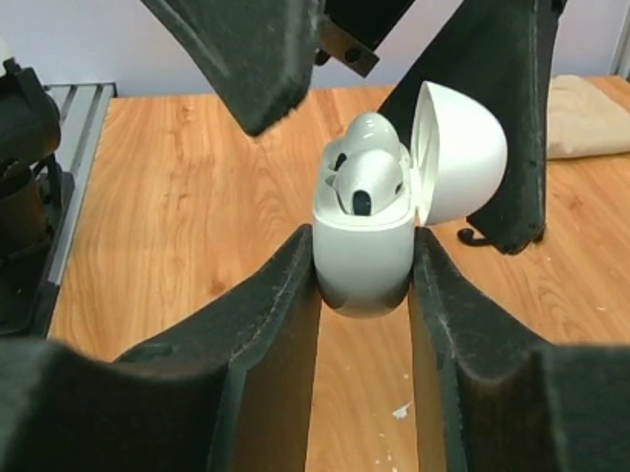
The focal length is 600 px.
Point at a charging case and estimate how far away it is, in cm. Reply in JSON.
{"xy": [452, 166], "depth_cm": 12.1}
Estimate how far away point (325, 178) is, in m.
0.12
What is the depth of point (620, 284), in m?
0.50
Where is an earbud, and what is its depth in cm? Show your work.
Position in the image: (368, 183)
Opposite edges: (338, 193), (402, 171)
Apparent span = √((402 - 338)² + (193 - 171)²) = 68 px
True span ≈ 1.3 cm
Depth = focal length · true span / apparent span = 600 · 1.3 / 68 = 11.5 cm
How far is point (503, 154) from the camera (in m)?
0.13
